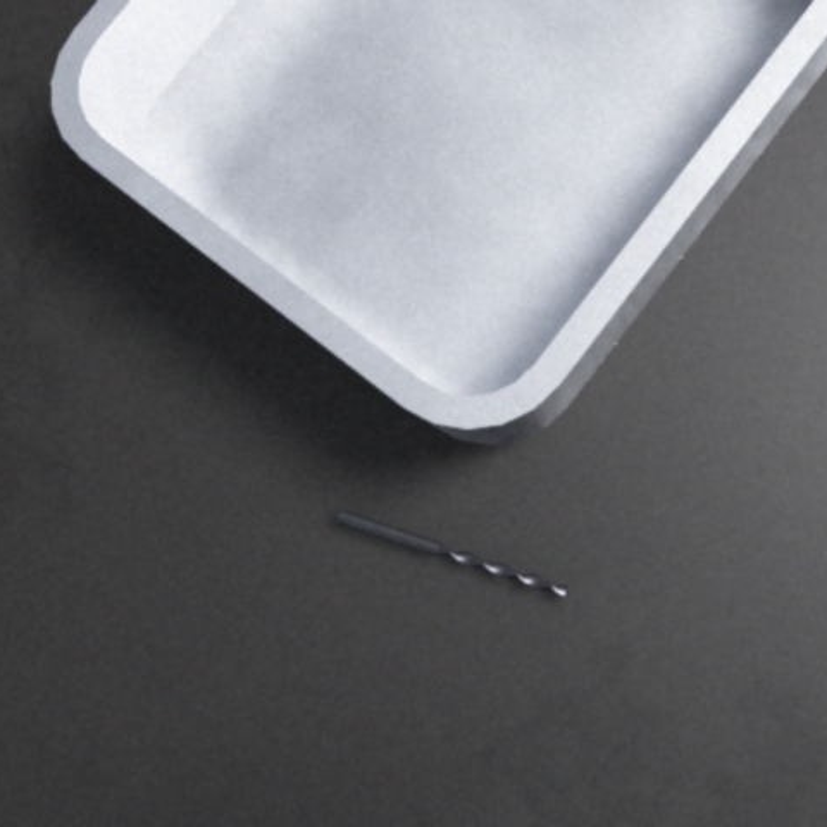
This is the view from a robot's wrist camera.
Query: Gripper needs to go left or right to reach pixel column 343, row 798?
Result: left
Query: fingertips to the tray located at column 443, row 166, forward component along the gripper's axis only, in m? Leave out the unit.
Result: 0.140
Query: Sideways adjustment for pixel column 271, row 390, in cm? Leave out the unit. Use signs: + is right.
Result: -5.2
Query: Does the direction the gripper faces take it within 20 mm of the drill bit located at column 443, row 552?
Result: no
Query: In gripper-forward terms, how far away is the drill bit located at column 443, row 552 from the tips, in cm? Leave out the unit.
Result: 9.3
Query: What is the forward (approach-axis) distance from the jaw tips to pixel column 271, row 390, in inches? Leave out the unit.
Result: 4.7
